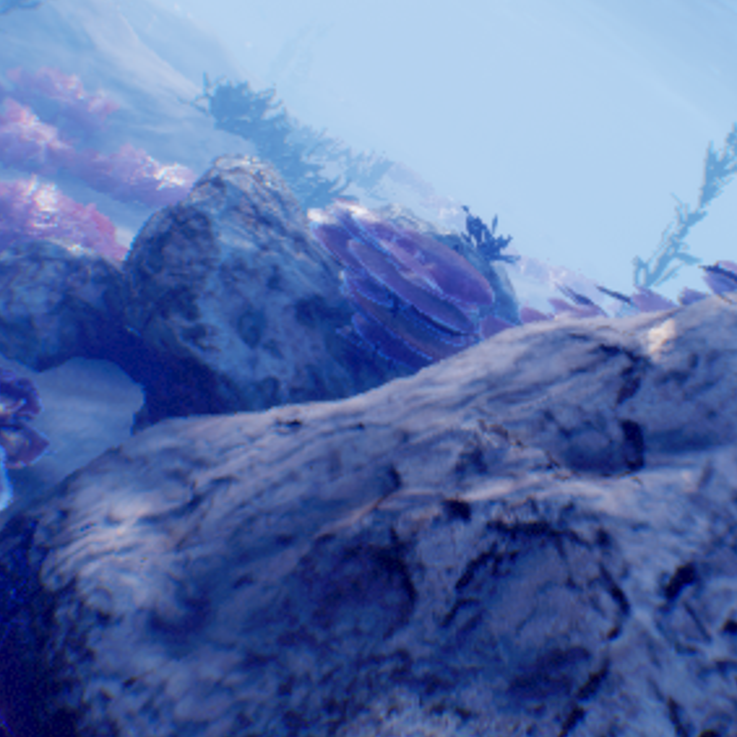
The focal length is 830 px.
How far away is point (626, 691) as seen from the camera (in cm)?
293

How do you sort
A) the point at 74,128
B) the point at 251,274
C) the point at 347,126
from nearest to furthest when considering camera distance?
the point at 251,274 → the point at 74,128 → the point at 347,126

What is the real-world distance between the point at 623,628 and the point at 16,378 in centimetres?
404

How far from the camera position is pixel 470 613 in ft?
11.1

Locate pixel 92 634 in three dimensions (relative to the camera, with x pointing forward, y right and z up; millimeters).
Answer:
(3873, -1096, -1041)

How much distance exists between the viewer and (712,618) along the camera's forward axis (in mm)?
3078

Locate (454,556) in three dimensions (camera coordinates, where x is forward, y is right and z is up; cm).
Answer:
(348, 37, -71)

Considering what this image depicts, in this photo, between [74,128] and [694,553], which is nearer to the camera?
[694,553]

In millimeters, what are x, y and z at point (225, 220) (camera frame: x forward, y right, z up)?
(5532, -907, 1006)

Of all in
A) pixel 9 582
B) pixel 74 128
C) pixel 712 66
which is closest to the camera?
pixel 9 582

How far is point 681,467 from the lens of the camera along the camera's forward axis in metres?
3.41

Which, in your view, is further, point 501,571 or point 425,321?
point 425,321

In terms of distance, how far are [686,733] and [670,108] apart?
63928 mm

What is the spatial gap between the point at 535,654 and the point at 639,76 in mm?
58343

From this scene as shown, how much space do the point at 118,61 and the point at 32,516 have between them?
36.9 feet

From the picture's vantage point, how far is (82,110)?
12.0m

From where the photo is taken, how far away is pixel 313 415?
173 inches

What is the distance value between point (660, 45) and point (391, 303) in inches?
1582

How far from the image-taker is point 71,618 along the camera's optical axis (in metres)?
3.98

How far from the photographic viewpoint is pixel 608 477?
3532mm

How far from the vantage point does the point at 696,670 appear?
298 cm

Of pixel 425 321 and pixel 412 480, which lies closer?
pixel 412 480

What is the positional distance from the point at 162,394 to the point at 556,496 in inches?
125
